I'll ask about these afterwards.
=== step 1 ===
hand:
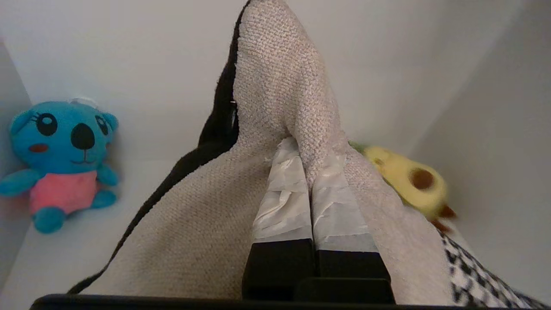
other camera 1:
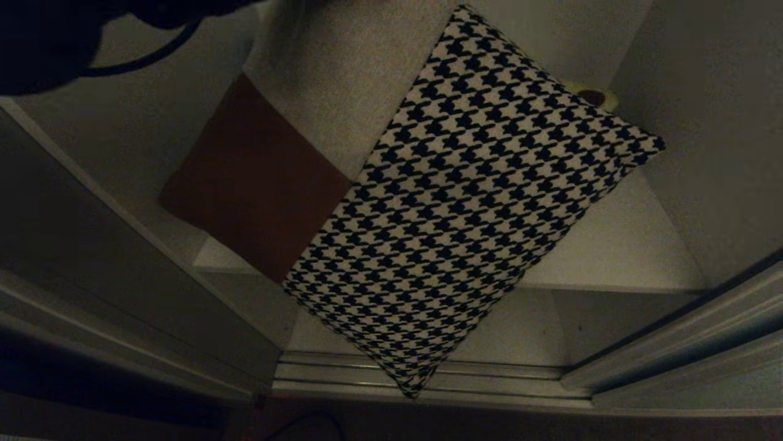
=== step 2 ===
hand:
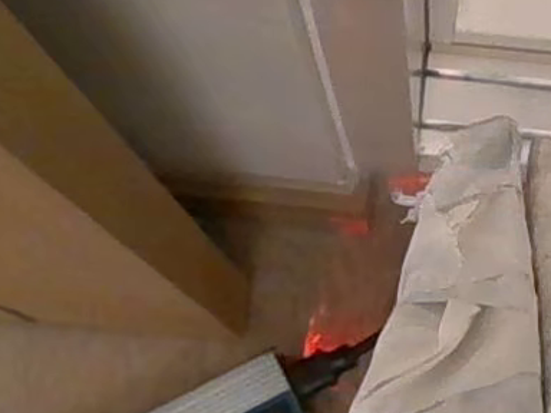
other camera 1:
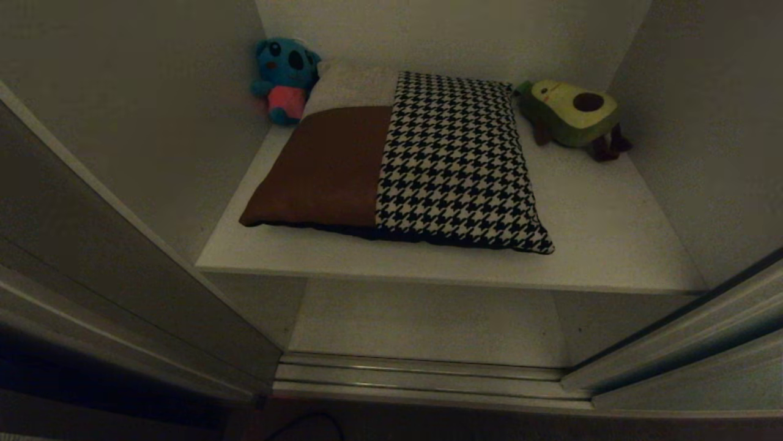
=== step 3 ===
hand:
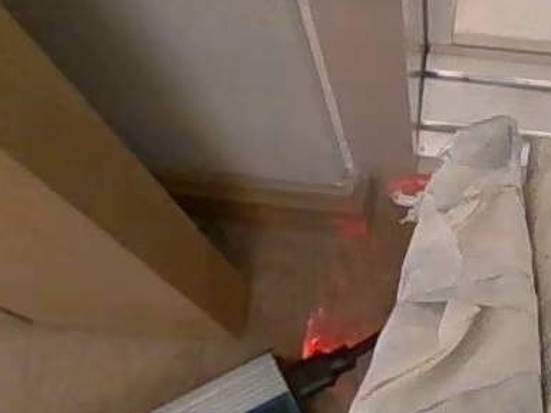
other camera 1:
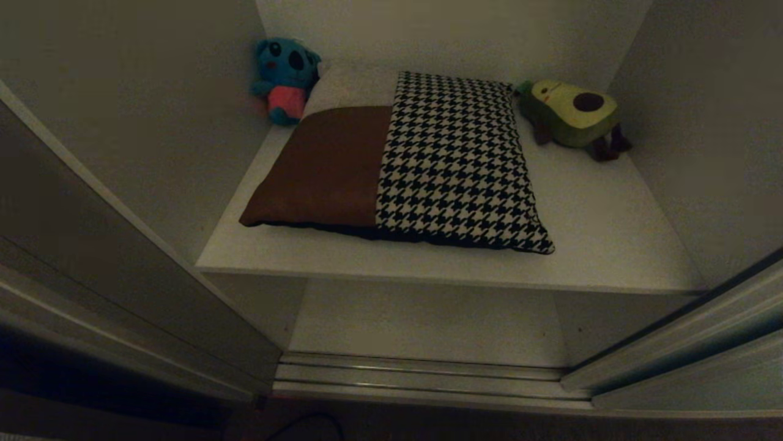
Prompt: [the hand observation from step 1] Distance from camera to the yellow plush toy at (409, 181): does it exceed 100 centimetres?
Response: no

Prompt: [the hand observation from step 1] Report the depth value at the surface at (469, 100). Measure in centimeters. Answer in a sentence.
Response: The depth is 62.5 centimetres.

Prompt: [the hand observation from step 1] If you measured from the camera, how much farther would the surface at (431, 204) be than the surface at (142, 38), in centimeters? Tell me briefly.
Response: By about 17.8 centimetres.

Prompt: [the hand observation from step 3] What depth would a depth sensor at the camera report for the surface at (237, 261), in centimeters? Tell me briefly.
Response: Close to 78.3 centimetres.

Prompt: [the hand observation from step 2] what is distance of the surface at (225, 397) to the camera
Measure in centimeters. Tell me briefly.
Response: Maybe 69.3 centimetres.

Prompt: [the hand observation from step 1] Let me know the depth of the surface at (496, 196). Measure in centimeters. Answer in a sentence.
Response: Its depth is about 56.4 centimetres.

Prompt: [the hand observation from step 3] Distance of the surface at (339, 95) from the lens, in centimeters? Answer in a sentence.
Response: The depth is 58.0 centimetres.

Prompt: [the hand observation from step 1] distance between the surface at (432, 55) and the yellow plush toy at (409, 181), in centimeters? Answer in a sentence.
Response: It comes to 28.8 centimetres.

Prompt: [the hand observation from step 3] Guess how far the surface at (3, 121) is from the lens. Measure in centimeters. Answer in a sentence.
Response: That's 35.2 centimetres.

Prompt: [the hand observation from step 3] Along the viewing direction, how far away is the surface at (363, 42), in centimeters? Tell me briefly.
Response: 51.1 centimetres from the camera.

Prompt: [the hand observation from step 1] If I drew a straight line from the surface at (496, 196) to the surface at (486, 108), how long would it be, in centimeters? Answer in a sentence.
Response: The distance is about 18.4 centimetres.

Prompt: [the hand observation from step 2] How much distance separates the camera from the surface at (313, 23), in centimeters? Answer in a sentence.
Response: It's roughly 49.7 centimetres from the lens.

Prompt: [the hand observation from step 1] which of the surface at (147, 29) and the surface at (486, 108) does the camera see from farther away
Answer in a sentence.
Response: I'd go with the surface at (486, 108).

